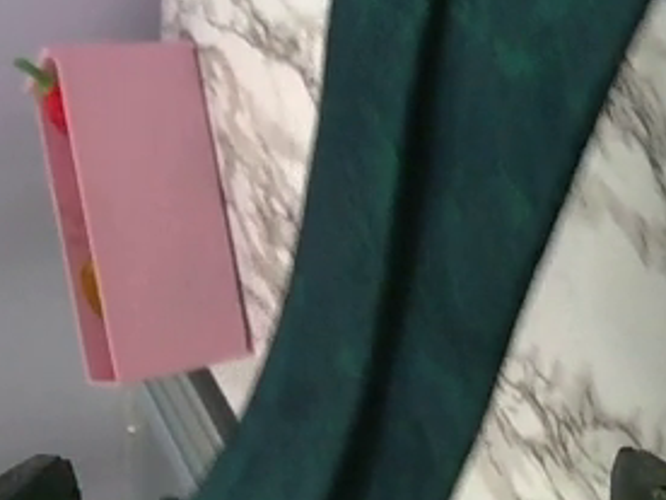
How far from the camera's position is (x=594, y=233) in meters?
0.256

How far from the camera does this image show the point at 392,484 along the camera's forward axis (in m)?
0.171

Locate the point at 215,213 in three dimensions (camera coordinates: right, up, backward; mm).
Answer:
(-60, 18, -500)

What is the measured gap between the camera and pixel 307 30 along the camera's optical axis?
0.390m

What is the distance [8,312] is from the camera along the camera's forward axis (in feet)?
2.175

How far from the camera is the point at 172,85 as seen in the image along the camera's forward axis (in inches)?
19.53

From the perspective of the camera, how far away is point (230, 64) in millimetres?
467

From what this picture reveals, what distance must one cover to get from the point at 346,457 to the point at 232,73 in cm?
32.3

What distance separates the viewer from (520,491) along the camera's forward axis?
0.302 metres

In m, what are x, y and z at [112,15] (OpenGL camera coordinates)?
(-0.128, 0.135, -0.574)

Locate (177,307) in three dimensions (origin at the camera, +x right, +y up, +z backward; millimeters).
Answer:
(-78, -30, -483)

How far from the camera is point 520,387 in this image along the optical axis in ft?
0.967

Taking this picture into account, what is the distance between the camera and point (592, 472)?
0.880 feet
